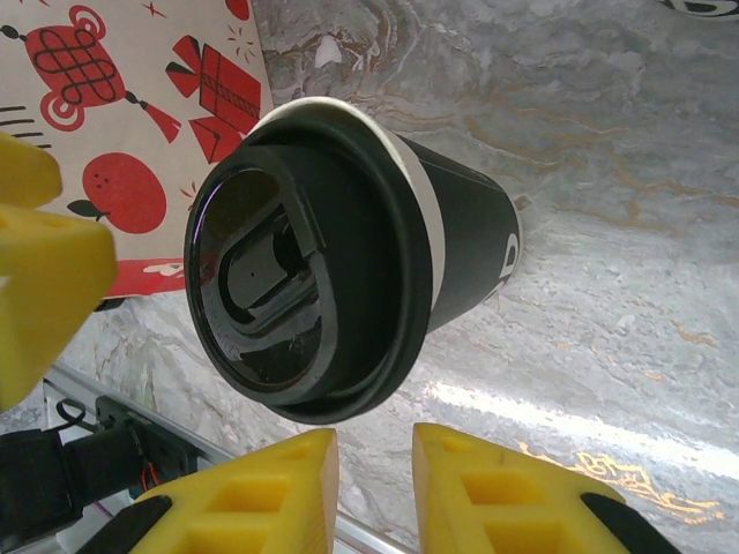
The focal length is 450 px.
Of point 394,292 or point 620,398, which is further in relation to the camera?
point 620,398

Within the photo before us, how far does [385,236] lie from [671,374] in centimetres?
14.0

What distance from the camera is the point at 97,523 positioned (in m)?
0.545

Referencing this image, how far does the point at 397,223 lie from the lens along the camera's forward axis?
0.106 meters

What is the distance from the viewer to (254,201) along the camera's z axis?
0.120 meters

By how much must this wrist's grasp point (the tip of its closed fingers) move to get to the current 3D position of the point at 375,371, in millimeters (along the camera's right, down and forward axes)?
(0, -12, 20)

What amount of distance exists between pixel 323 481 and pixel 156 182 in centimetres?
19.6

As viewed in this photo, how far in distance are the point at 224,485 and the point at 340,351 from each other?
4.2 centimetres

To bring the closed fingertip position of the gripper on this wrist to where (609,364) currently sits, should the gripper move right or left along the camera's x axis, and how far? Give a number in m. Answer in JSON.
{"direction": "right", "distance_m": 0.099}

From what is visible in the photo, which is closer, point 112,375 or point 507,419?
point 507,419

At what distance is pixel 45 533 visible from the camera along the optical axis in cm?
36.6

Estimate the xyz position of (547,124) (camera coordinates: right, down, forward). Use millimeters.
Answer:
(77, -67, 196)

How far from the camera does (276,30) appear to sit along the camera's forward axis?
0.295 metres

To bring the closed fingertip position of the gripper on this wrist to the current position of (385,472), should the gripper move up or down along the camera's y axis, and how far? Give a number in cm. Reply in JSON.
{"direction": "down", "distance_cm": 8.2}

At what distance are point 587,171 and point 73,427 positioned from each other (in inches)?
25.13

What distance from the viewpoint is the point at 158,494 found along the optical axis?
65 mm

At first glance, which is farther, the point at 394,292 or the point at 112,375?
the point at 112,375

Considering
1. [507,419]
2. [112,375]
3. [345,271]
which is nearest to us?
[345,271]

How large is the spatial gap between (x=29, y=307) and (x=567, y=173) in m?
0.191

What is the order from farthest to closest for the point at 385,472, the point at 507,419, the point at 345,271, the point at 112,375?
the point at 112,375
the point at 385,472
the point at 507,419
the point at 345,271

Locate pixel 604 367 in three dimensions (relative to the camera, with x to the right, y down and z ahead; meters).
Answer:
(0.099, 0.038, 0.190)

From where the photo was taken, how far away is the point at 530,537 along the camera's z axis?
5.9cm

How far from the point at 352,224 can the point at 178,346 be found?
1.172ft

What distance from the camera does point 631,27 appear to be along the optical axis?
6.82 inches

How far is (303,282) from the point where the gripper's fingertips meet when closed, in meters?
0.042

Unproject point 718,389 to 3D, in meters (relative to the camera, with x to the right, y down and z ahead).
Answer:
(0.129, 0.042, 0.166)

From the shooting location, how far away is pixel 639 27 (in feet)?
0.563
